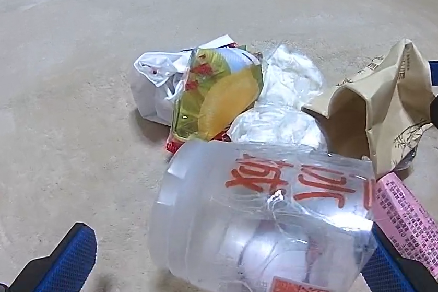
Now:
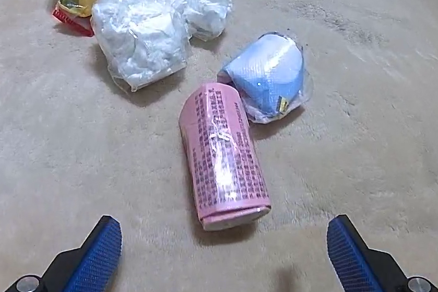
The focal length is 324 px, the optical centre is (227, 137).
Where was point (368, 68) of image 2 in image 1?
hidden
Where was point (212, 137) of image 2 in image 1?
[406, 220]
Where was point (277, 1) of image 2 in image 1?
[333, 63]
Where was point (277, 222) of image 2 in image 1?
out of view
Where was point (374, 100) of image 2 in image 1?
out of view
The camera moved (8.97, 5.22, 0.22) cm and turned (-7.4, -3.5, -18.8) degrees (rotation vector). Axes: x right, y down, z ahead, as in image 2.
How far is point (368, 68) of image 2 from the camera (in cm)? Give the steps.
In image 1: hidden, so can't triangulate
Depth by eye ≈ 24.2 cm
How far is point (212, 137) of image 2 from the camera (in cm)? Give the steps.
In image 1: (406, 220)
Lens distortion: too large to triangulate
Depth by eye ≈ 13.9 cm
